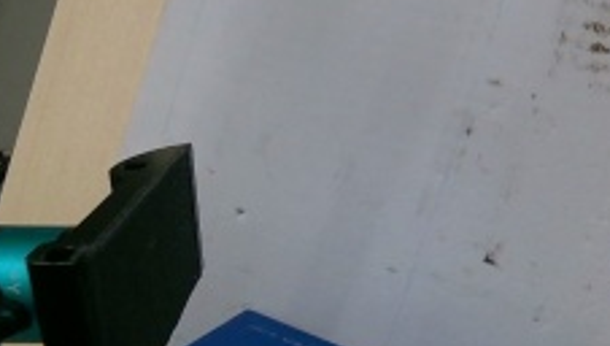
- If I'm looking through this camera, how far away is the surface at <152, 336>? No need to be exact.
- Somewhere near 9 cm.
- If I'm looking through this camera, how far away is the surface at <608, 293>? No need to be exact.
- Somewhere near 32 cm.
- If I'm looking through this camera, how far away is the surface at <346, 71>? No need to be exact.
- Somewhere near 35 cm.
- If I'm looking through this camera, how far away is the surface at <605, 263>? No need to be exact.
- Somewhere near 32 cm.
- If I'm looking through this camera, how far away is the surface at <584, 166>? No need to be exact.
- Somewhere near 32 cm.
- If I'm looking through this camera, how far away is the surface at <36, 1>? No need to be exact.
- Somewhere near 120 cm.
